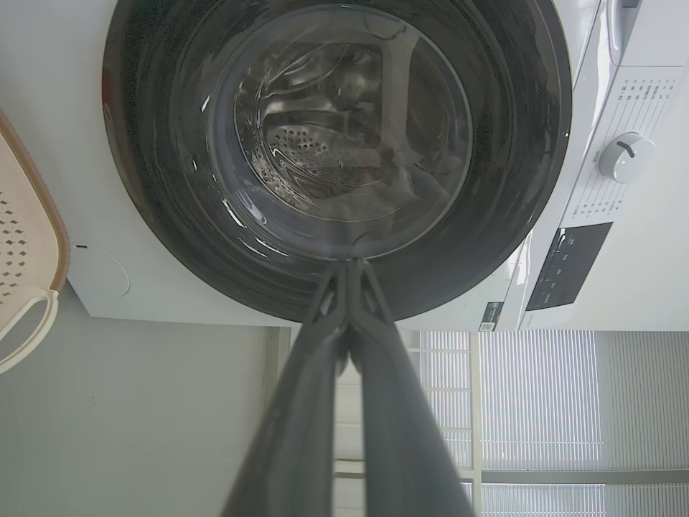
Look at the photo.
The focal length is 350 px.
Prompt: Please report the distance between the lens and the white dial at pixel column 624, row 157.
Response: About 39.3 cm

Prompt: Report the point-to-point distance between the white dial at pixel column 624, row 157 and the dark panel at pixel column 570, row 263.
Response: About 16.8 cm

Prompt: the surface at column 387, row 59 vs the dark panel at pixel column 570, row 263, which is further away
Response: The dark panel at pixel column 570, row 263

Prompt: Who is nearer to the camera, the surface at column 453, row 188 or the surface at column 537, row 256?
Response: The surface at column 453, row 188

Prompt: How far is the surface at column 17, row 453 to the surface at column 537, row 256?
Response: About 82.9 cm

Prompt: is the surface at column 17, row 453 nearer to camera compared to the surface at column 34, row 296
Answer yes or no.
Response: No

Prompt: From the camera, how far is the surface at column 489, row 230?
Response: About 42.3 cm

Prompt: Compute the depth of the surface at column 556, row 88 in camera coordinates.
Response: About 32.2 cm

